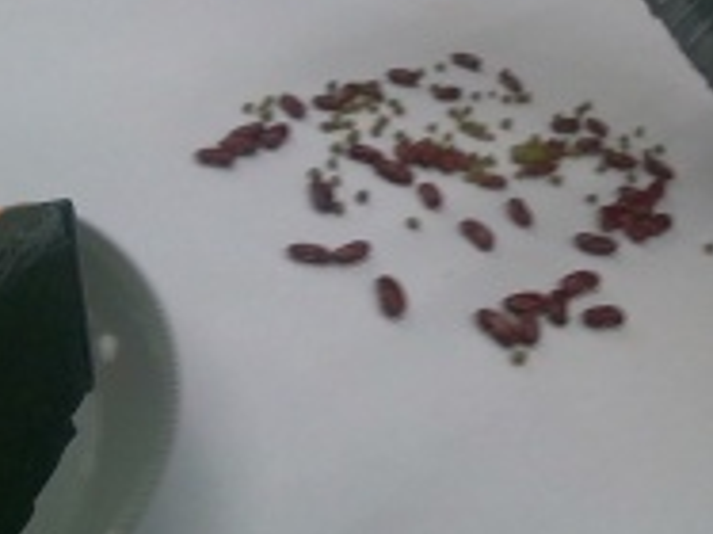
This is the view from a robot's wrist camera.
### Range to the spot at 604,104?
404mm.

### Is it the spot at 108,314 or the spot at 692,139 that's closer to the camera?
The spot at 108,314.

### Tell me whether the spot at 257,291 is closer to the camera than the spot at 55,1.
Yes.

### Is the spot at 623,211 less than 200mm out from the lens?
No.

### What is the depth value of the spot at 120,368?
229mm.

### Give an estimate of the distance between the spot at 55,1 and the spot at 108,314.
236mm.

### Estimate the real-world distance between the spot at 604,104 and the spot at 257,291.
223mm.

